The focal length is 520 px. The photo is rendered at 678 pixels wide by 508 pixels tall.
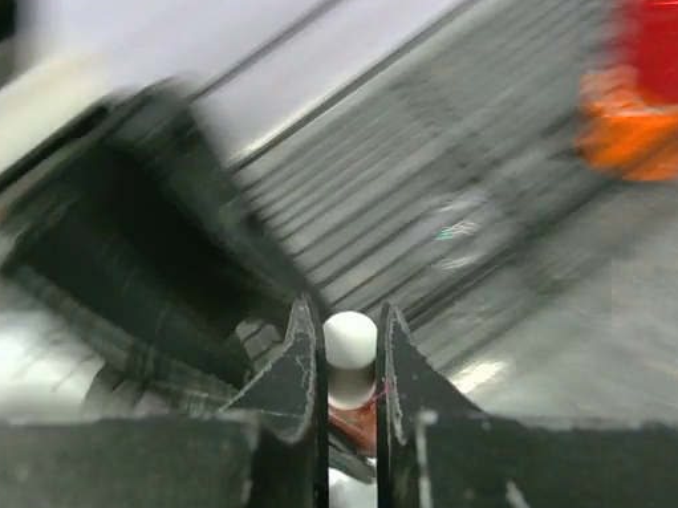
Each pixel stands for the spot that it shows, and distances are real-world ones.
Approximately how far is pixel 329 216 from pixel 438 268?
0.14 metres

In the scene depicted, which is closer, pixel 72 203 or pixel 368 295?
pixel 72 203

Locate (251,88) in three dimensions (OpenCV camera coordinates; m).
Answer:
(-0.110, -0.210, 0.659)

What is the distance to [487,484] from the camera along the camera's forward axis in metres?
0.03

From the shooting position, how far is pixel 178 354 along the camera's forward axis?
140mm

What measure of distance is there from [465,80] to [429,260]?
22.2 cm

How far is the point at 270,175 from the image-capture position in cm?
63.1

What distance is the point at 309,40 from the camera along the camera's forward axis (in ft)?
2.09

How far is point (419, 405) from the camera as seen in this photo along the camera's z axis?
0.08m

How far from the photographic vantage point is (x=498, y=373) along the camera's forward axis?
1.478ft

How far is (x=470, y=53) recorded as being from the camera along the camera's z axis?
58.9 centimetres

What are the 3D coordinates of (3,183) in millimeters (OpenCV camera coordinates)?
(-81, -17, 128)

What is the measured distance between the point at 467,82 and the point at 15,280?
0.55 m

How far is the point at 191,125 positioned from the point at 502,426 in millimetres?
129

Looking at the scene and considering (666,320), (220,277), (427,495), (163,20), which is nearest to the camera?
(427,495)

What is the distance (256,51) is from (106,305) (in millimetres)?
553

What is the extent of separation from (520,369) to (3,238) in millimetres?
413

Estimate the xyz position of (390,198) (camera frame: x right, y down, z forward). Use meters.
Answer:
(0.056, -0.060, 0.555)

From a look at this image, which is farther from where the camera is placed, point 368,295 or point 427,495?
point 368,295

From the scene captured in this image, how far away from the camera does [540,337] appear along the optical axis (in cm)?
44.8

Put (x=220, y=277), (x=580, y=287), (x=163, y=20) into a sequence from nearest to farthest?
(x=220, y=277), (x=580, y=287), (x=163, y=20)

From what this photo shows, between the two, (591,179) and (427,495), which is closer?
(427,495)

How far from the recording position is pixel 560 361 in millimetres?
435
